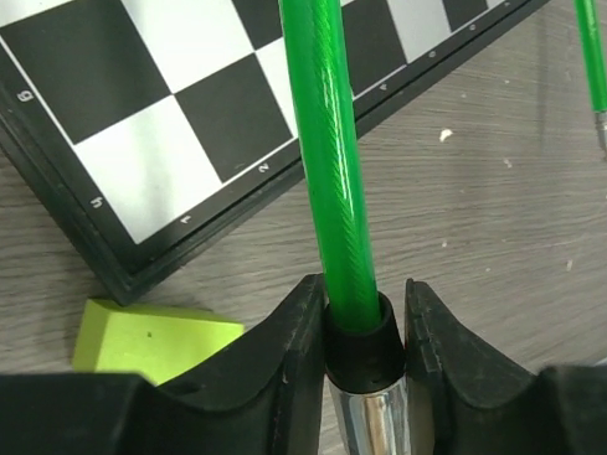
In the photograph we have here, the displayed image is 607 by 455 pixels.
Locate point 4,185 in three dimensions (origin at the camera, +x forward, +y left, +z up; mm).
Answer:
(178, 91, 13)

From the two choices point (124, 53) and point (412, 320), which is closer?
point (412, 320)

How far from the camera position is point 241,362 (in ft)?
0.287

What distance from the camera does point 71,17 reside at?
0.534ft

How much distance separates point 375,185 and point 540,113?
160 mm

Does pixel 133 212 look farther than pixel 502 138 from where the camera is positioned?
No

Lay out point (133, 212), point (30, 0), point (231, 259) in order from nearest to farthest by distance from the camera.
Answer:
point (30, 0) → point (133, 212) → point (231, 259)

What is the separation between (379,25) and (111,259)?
0.475 ft

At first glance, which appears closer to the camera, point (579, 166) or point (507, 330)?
point (507, 330)

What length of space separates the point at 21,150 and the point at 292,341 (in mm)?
107

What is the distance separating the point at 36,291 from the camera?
0.186 meters

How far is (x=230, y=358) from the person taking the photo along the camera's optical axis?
89 mm

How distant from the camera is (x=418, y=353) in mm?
94

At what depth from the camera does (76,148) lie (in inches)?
6.62

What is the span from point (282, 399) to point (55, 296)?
0.135 m

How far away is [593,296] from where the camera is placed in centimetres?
43.3

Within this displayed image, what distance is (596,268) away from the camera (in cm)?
42.9

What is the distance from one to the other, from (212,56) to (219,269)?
0.274ft

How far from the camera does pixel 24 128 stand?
160 millimetres

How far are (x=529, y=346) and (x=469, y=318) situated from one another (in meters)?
0.083

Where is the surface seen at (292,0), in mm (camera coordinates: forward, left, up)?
(100, 2, 42)

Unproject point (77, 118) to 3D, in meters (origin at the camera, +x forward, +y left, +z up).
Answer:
(0.167, 0.066, 0.032)

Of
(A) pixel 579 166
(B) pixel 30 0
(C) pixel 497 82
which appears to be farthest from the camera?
(A) pixel 579 166
